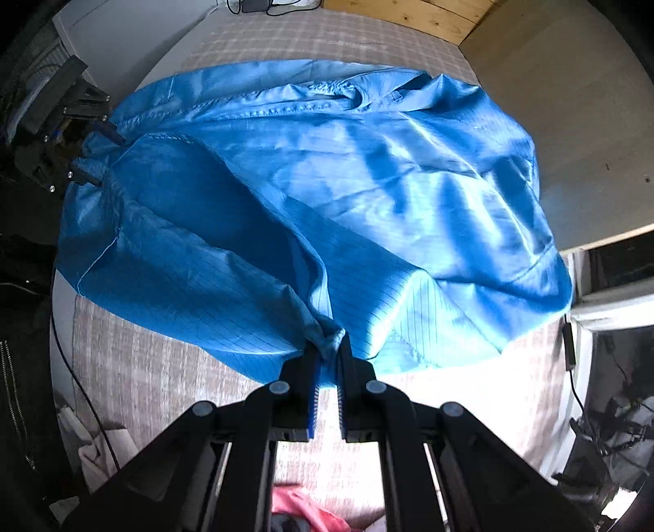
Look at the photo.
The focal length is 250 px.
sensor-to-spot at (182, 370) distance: 19.1 centimeters
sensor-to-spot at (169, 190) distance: 18.6 centimeters
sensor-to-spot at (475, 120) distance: 21.6 centimeters
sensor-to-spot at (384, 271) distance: 14.5 centimeters
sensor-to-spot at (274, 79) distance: 22.6 centimeters
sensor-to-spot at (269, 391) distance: 7.0 centimeters
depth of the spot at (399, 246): 20.2 centimeters
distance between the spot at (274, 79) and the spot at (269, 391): 31.0 centimeters
